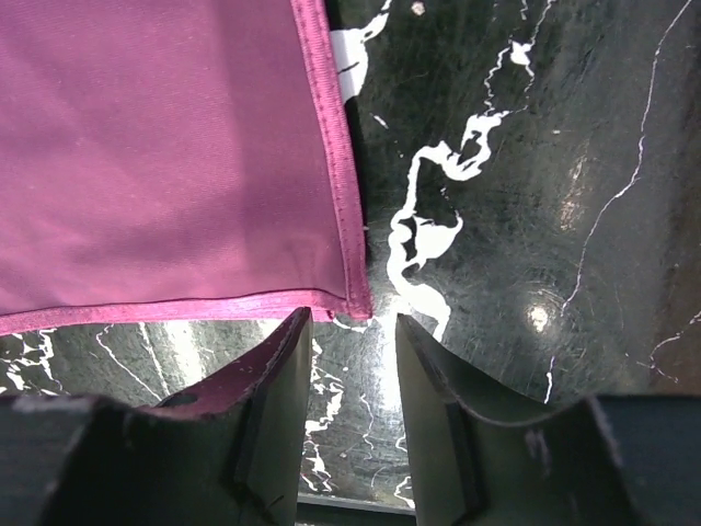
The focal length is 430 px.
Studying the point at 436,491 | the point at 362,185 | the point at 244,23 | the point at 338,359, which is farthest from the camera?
the point at 338,359

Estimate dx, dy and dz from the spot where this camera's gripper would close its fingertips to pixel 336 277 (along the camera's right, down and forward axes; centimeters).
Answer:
(-0.5, -1.6, 0.0)

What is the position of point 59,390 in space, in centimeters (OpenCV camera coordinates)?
(-16.1, 6.7, 23.1)

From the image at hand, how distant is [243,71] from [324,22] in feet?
0.089

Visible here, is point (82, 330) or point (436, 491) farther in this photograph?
point (82, 330)

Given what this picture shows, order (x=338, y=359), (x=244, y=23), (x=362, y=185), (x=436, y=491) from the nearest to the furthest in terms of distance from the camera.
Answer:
1. (x=436, y=491)
2. (x=244, y=23)
3. (x=362, y=185)
4. (x=338, y=359)

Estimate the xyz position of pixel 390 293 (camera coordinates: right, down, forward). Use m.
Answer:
(0.013, 0.010, 0.161)

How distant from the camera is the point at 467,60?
11.1 centimetres

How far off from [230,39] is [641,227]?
134 mm

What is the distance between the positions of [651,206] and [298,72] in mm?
111

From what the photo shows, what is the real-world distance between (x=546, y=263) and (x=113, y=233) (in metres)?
0.155

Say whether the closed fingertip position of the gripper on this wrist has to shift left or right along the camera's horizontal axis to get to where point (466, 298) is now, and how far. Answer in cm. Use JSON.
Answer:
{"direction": "right", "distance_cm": 4.3}

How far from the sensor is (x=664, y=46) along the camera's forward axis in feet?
0.340

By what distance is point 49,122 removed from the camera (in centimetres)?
13.3

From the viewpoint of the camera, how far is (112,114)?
0.130 meters

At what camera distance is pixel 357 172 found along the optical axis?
13.3 centimetres

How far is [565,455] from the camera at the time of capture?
0.119ft

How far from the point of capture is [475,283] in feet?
0.506

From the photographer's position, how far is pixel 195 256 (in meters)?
0.158

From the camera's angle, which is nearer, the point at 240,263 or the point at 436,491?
the point at 436,491

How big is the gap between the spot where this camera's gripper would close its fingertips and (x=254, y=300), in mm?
40

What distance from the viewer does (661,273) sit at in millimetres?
142

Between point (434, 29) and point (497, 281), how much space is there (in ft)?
0.278

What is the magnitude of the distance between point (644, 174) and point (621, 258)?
30 millimetres

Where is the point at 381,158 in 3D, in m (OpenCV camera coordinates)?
(0.008, -0.033, 0.130)

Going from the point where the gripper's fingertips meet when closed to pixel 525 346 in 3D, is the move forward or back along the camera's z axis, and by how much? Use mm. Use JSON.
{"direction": "forward", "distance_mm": 21}

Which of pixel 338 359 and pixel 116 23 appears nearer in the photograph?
pixel 116 23
